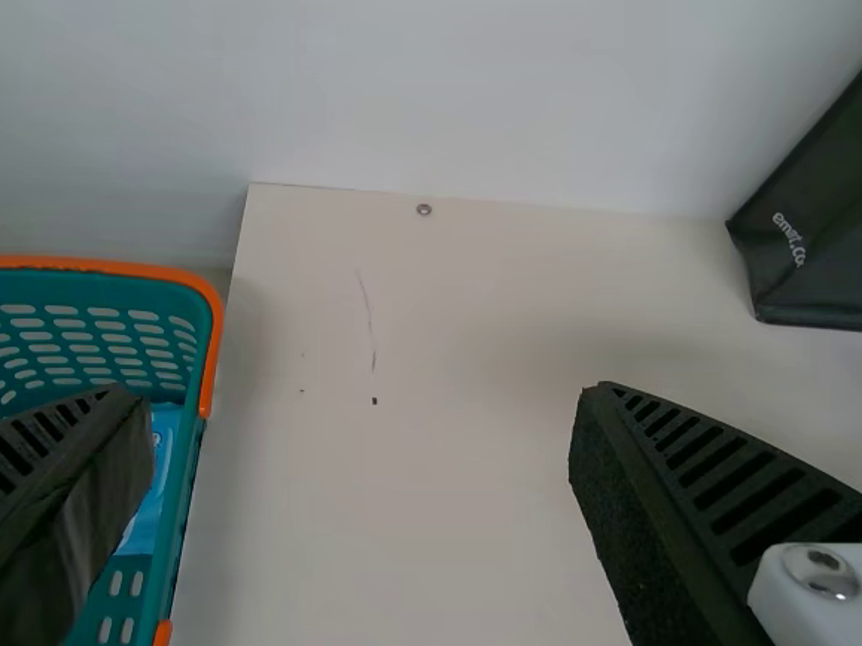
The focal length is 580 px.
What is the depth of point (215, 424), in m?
0.439
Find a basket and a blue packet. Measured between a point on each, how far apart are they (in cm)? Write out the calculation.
Basket: at (26, 331), depth: about 50.1 cm
Blue packet: at (139, 539), depth: about 50.1 cm
Offset across the image: about 20.6 cm
Depth offset = 50.1 - 50.1 = 0.0 cm
Distance = sqrt(offset across the image^2 + depth offset^2) = sqrt(20.6^2 + 0.0^2) = 20.6 cm
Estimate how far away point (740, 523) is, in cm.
7.6
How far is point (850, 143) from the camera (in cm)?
43.6
